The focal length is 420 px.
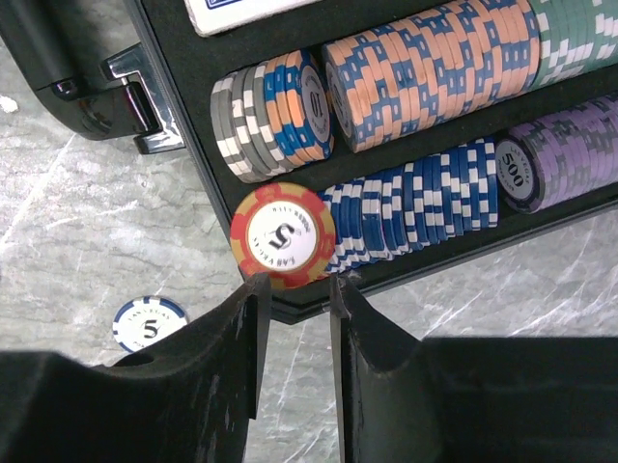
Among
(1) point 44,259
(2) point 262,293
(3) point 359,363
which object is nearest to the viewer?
(3) point 359,363

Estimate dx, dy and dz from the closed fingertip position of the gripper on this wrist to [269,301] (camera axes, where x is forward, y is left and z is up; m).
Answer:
(0.004, 0.011, -0.008)

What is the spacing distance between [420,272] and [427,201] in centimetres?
4.0

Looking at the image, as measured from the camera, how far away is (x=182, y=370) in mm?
64

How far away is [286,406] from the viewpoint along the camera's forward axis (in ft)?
0.919

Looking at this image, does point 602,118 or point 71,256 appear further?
point 71,256

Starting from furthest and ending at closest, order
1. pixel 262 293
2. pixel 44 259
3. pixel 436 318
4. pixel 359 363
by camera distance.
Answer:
1. pixel 436 318
2. pixel 44 259
3. pixel 262 293
4. pixel 359 363

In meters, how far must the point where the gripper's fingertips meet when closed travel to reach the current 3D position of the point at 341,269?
0.031

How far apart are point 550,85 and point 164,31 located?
0.144 meters

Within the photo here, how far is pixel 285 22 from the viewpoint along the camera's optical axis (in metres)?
0.137

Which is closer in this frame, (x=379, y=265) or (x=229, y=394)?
(x=229, y=394)

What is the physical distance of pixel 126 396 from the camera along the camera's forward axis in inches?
1.79

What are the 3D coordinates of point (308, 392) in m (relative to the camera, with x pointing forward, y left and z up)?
(0.278, 0.000, -0.107)

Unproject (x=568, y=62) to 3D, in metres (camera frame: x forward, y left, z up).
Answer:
(0.145, -0.092, 0.060)

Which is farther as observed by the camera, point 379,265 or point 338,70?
point 379,265

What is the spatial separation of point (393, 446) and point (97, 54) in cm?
19.1

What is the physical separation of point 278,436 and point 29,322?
172 mm

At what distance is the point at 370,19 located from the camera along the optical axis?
14.1 cm

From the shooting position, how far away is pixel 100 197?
204 millimetres

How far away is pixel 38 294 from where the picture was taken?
220 millimetres

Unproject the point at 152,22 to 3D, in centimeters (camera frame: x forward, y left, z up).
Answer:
(13.2, 5.0, 6.6)

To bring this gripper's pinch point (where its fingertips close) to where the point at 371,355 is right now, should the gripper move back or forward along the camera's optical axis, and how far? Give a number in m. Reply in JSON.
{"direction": "back", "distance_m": 0.074}

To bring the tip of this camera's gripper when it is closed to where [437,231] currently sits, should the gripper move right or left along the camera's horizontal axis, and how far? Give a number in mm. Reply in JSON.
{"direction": "right", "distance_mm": 55}

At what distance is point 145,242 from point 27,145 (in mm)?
68

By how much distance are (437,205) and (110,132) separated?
0.429 feet

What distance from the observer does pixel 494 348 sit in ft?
0.111

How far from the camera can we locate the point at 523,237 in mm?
189
